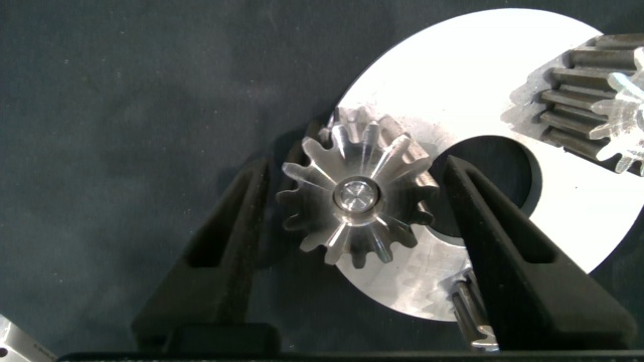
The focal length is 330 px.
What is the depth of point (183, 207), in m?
0.153
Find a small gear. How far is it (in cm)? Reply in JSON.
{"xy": [365, 181], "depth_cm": 10.3}
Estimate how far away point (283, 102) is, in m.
0.132
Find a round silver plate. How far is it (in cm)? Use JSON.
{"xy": [457, 81], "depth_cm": 11.8}
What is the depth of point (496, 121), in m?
0.123
